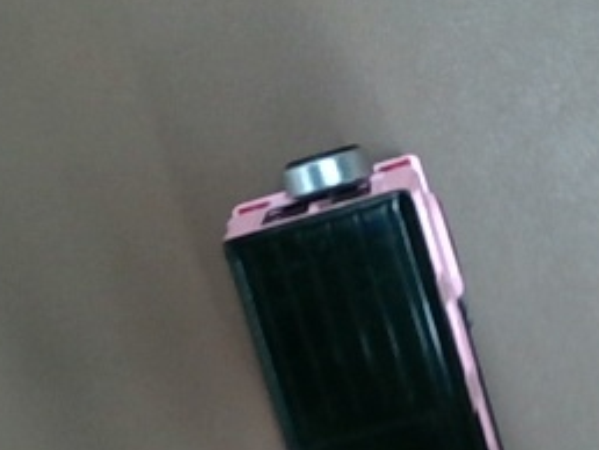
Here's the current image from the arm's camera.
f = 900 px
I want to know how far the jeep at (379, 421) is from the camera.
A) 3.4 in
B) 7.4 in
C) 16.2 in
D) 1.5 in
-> B) 7.4 in
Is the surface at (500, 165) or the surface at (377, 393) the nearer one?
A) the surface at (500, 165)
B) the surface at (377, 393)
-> B) the surface at (377, 393)
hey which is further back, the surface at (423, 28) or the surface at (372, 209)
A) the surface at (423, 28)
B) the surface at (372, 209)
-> A) the surface at (423, 28)
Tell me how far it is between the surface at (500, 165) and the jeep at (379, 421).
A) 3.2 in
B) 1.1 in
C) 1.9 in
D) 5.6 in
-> A) 3.2 in
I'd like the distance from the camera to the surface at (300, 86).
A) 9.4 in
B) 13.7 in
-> A) 9.4 in
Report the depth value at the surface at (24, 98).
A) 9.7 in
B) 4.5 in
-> A) 9.7 in
